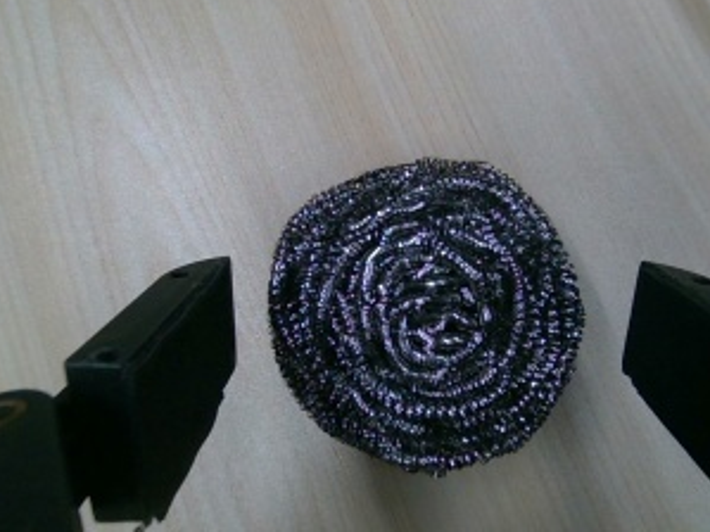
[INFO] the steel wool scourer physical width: 5.6 centimeters.
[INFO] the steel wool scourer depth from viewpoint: 9.0 centimeters.
